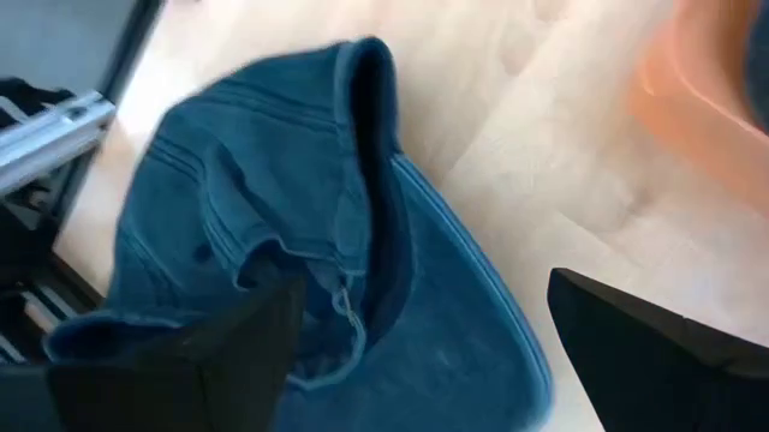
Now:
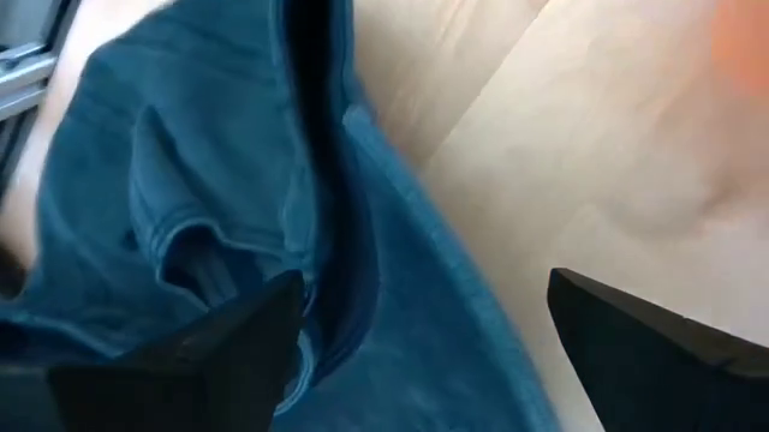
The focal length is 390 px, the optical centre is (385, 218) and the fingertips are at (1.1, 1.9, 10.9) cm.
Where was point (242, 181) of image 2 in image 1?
[298, 204]
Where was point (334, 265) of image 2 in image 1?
[374, 264]
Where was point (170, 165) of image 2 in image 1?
[239, 193]
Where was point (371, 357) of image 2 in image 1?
[406, 328]
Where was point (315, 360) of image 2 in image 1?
[366, 338]
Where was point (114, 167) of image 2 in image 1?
[184, 196]
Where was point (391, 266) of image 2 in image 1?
[424, 262]
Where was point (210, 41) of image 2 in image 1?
[276, 100]
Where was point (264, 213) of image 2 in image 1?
[317, 227]
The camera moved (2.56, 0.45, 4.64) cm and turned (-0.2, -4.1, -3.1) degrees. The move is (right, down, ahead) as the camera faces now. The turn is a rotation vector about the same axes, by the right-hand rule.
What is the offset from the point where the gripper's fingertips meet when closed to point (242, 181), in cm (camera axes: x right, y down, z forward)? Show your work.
In image 1: (298, 204)
Lens distortion: small
Without the rotation = (298, 204) rotated by (0.2, 4.1, 3.1) degrees = (328, 199)
Parallax in x = 328 - 242 = 86 px
Pixels from centre = 328 - 385 = -57 px
Depth = (focal length * move right - pixels from centre * move ahead) / parallax = (390 * 2.56 - (-57) * 4.64) / 86 = (998.4 - (-264.48)) / 86 = 1262.88 / 86 = 14.7 cm
Right of the camera = (x - centre x) * depth / focal length = (242 - 385) * 14.7 / 390 = -5.4 cm
Down from the camera = (y - centre y) * depth / focal length = (181 - 218) * 14.7 / 390 = -1.4 cm
Offset = (right, down, depth) - fingertips = (-5.4, -1.4, 14.7) - (1.1, 1.9, 10.9) = (-6.5, -3.3, 3.8) cm
Between the fingers? no
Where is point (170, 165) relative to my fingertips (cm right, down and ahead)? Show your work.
In image 1: (239, 193)
Lens distortion: small
Without the rotation = (239, 193) rotated by (0.2, 4.1, 3.1) degrees = (272, 185)
Parallax in x = 272 - 170 = 102 px
Pixels from centre = 272 - 385 = -113 px
Depth = (focal length * move right - pixels from centre * move ahead) / parallax = (390 * 2.56 - (-113) * 4.64) / 102 = (998.4 - (-524.32)) / 102 = 1522.72 / 102 = 14.9 cm
Right of the camera = (x - centre x) * depth / focal length = (170 - 385) * 14.9 / 390 = -8.2 cm
Down from the camera = (y - centre y) * depth / focal length = (165 - 218) * 14.9 / 390 = -2.0 cm
Offset = (right, down, depth) - fingertips = (-8.2, -2.0, 14.9) - (1.1, 1.9, 10.9) = (-9.3, -3.9, 4.0) cm
Between the fingers? no
